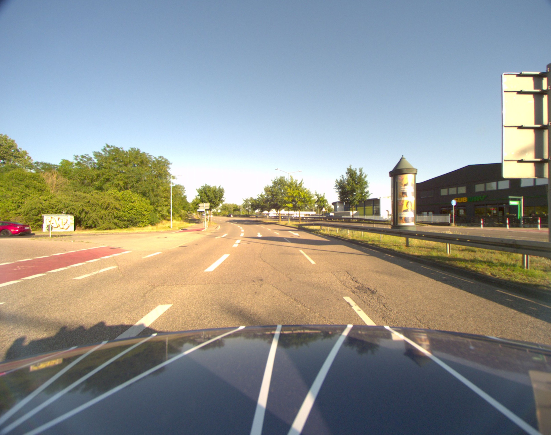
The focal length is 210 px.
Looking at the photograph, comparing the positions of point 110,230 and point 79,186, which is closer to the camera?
point 110,230

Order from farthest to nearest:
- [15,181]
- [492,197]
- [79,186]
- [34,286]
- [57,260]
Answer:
[79,186] → [15,181] → [492,197] → [57,260] → [34,286]

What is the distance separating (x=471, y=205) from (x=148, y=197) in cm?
5040

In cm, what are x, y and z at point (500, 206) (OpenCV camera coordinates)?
(2856, -133, 2575)

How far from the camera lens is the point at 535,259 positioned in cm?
401

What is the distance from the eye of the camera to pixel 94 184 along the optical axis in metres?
41.1

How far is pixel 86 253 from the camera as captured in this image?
10763mm

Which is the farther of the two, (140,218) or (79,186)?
(79,186)

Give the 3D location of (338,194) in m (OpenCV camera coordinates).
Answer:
(11.71, -4.32, 38.35)

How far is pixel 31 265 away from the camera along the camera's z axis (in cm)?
822

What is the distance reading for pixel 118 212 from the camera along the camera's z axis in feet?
95.8

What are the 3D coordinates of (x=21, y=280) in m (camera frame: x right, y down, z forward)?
(-7.39, 1.83, 6.22)

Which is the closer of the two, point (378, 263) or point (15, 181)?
point (378, 263)

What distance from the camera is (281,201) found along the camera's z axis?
41.8 meters

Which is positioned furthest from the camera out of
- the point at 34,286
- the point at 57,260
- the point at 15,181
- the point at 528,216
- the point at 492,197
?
the point at 15,181

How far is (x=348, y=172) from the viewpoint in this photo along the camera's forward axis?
36.5 m

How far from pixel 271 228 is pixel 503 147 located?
23100 mm

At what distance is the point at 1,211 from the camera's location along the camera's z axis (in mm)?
25103

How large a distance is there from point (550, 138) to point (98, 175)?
55.7m

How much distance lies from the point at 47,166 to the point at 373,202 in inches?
3278

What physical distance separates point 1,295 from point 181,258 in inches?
189

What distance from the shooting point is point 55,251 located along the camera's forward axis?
37.3ft

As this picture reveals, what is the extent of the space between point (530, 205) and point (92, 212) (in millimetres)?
53049
